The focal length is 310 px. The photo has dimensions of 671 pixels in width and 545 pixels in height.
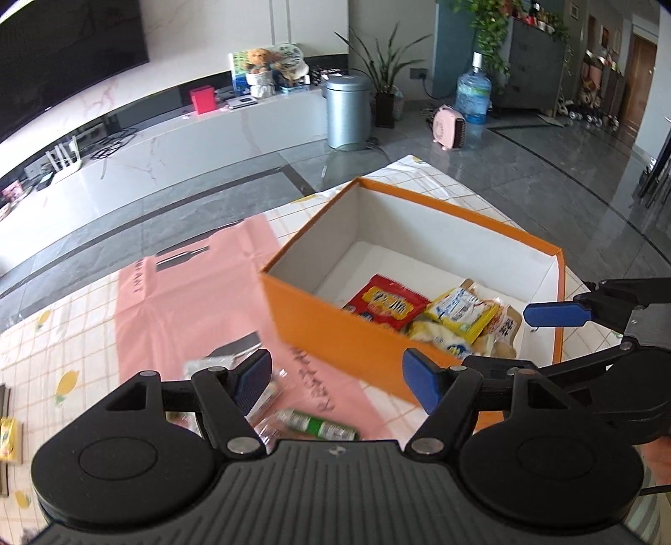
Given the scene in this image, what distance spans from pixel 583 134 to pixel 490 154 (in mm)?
1910

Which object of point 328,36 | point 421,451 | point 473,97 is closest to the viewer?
point 421,451

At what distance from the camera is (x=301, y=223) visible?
51.7 cm

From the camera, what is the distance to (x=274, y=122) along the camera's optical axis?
151.9cm

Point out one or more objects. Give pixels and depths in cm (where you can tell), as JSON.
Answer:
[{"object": "yellow packet", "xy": [461, 312], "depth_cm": 34.9}, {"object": "checked tablecloth", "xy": [63, 335]}, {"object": "red packet", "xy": [388, 306], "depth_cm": 36.7}, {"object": "pink sheet", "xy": [189, 302], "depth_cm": 41.2}, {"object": "green-labelled wrapper", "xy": [319, 428], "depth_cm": 27.9}, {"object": "orange box", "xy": [336, 331], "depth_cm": 28.8}]

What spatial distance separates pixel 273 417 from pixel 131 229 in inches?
53.25

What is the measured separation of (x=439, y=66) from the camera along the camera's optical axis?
191.1 centimetres

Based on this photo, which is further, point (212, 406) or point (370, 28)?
point (370, 28)

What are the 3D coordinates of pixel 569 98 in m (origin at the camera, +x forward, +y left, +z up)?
(2.418, -2.720, 2.128)

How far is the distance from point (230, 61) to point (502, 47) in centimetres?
202.8

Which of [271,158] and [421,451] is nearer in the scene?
[421,451]

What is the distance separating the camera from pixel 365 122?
60.49 inches

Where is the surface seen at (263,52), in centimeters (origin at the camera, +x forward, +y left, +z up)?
(134.0, 39.4, 123.8)

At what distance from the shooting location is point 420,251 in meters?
0.448

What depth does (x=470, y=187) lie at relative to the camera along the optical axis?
4.491ft

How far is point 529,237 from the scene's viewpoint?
335 millimetres

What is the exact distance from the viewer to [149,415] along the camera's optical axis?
6.3cm

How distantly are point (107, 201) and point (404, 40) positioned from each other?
2117mm
